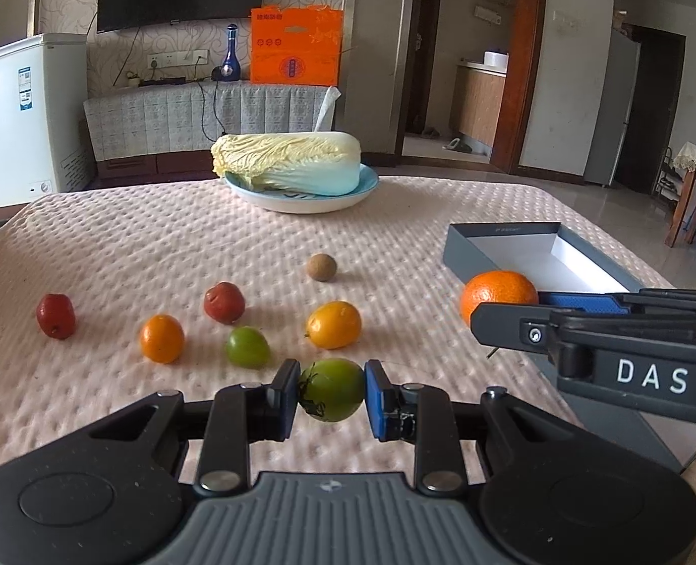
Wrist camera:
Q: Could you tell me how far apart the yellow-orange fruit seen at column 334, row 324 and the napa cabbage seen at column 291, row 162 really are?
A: 26.7 centimetres
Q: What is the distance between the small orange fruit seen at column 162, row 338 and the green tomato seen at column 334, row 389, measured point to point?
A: 14.5 centimetres
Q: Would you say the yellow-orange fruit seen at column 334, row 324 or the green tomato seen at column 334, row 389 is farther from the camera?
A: the yellow-orange fruit
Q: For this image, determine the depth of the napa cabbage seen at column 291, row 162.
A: 44.0 centimetres
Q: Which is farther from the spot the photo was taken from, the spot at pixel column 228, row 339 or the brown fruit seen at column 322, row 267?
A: the brown fruit seen at column 322, row 267
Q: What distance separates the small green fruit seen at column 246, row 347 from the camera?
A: 22.8 centimetres
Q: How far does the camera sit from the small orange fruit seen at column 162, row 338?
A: 21.9 centimetres
